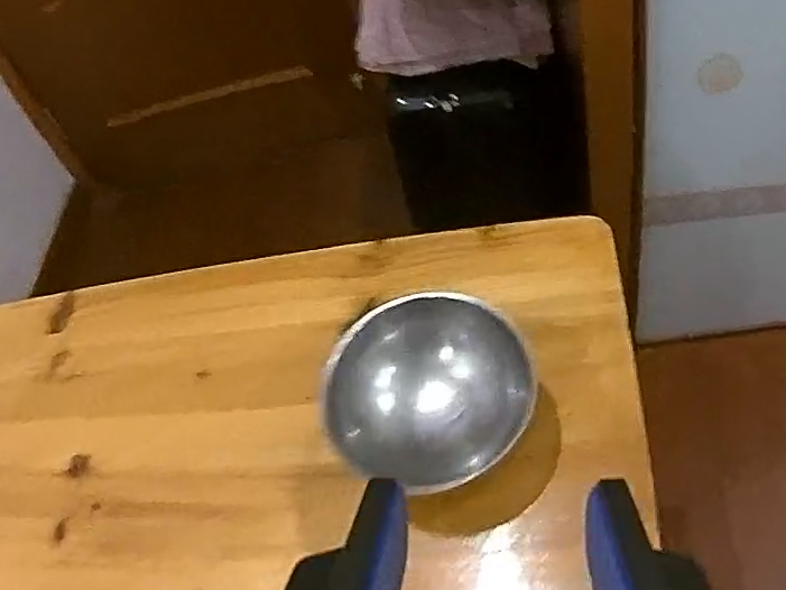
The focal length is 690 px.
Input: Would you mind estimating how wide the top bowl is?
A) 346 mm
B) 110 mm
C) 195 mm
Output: B
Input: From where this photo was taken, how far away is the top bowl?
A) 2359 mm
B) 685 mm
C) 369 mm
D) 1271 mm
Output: C
